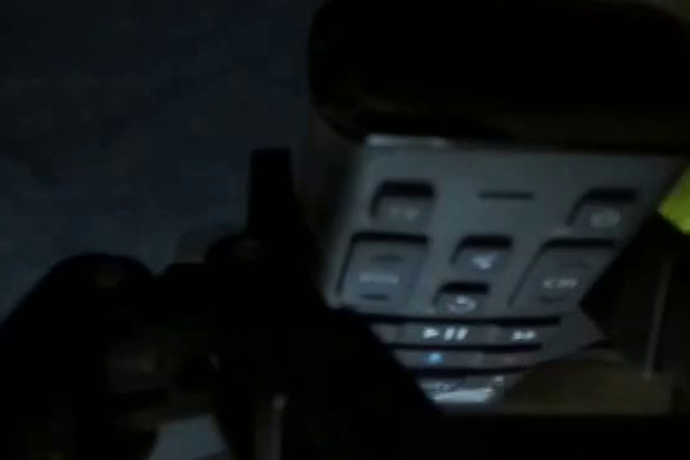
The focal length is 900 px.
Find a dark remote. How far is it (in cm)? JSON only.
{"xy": [519, 111], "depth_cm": 11.1}
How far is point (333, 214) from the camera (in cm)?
12.4
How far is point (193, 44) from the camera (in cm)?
19.1
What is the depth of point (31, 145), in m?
0.197
